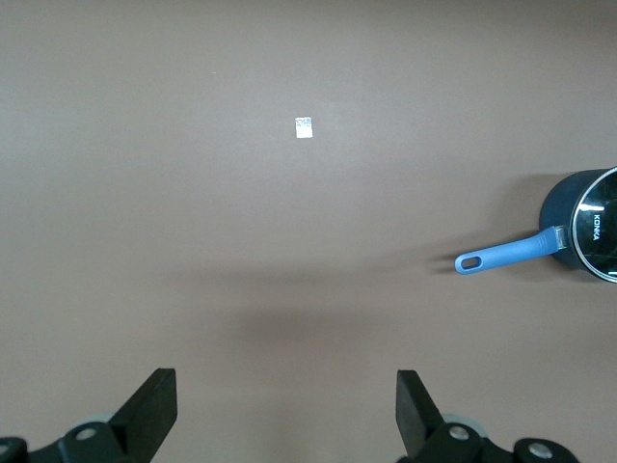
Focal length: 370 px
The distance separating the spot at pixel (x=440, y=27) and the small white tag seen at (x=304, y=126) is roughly 25.5 cm.
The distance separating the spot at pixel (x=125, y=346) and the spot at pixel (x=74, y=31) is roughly 50.4 cm.
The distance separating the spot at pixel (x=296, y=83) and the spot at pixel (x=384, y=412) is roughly 56.2 cm.
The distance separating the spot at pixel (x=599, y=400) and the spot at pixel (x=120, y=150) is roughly 89.9 cm.
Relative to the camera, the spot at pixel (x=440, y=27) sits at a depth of 56.5 cm.
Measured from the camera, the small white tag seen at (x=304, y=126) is 58.3 cm away.
